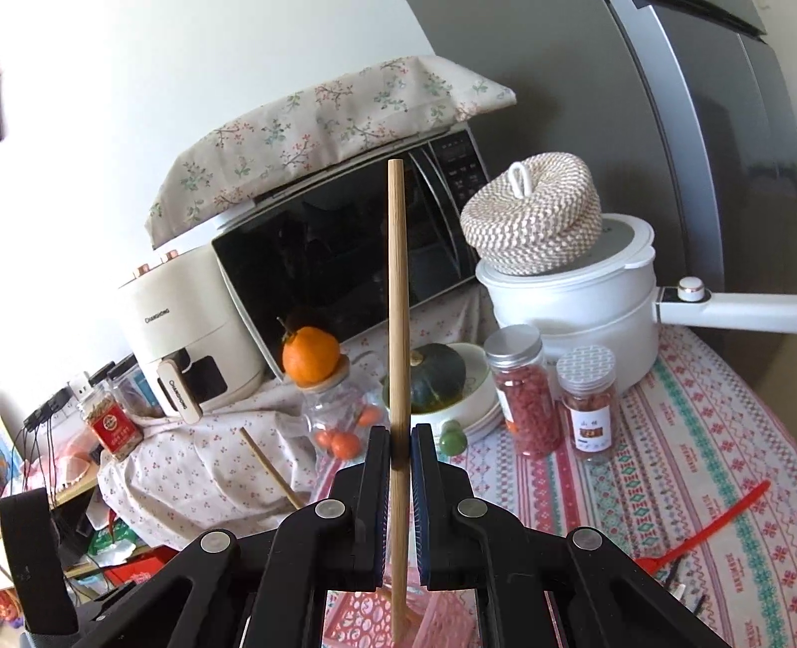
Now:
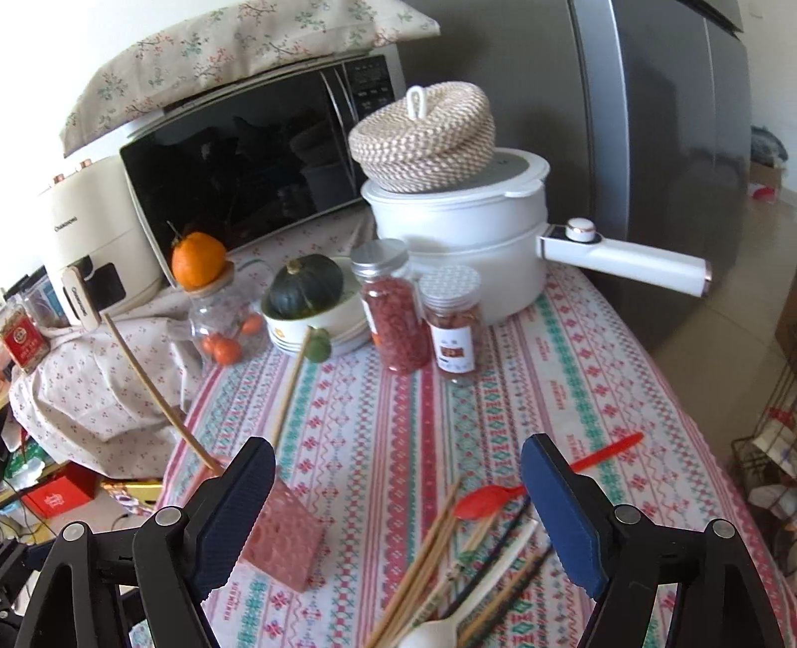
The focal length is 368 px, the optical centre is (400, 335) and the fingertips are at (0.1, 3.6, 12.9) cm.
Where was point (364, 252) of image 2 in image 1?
[498, 343]
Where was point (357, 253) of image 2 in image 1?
[491, 345]
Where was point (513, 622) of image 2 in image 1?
out of view
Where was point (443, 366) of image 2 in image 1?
[581, 446]
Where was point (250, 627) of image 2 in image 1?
out of view
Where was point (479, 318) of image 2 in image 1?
[613, 395]
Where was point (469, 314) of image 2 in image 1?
[606, 393]
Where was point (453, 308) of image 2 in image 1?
[592, 390]
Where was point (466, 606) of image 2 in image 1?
out of view
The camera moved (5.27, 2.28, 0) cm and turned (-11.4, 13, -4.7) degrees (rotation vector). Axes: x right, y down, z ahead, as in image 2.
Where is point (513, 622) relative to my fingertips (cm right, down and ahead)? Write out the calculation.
Same point in image 1: out of view, so can't triangulate
Estimated depth ≈ 19.5 cm
Right of the camera ≈ 8.2 cm
Down from the camera ≈ 20.7 cm
From the fingertips = (right, down, depth) − fingertips = (8.2, 20.7, 19.5) − (0.1, 3.6, 12.9) = (8.1, 17.1, 6.6) cm
Is that point where the fingertips would close? no
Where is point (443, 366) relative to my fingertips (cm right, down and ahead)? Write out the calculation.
Same point in image 1: (581, 446)
Lens distortion: too large to triangulate
Estimated depth ≈ 38.7 cm
Right of the camera = (x − centre x) × depth / focal length = (443 − 400) × 38.7 / 368 = 4.5 cm
Down from the camera = (y − centre y) × depth / focal length = (366 − 335) × 38.7 / 368 = 3.3 cm
From the fingertips = (right, down, depth) − fingertips = (4.5, 3.3, 38.7) − (0.1, 3.6, 12.9) = (4.4, -0.3, 25.8) cm
Is that point where the fingertips would close? no
